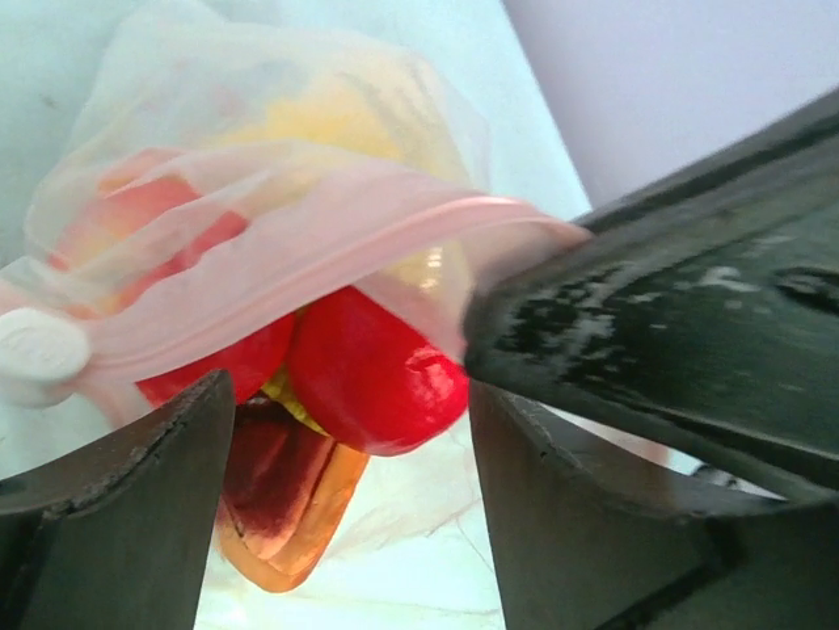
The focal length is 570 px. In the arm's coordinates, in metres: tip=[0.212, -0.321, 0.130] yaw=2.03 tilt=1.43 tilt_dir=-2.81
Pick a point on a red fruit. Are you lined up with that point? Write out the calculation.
Red fruit: pixel (382, 373)
Where the gripper would land if it went straight down: (163, 470)
Error right in the picture ≈ 0.015 m
Error up in the picture ≈ 0.008 m
Picture right, in the arm's axes = (cos(yaw), sin(yaw)) = (cos(2.03), sin(2.03)) = (-0.443, 0.896)
Picture up, in the arm's axes = (-sin(yaw), cos(yaw)) = (-0.896, -0.443)
Move = error right * picture right + error up * picture up = 0.015 * (-0.443, 0.896) + 0.008 * (-0.896, -0.443) = (-0.014, 0.010) m
Target = tip + move = (0.212, -0.321) + (-0.014, 0.010) = (0.198, -0.311) m
Length of the move = sqrt((-0.014)^2 + 0.010^2) = 0.017 m
Lined up (within 0.02 m)? 0.017 < 0.02, so yes
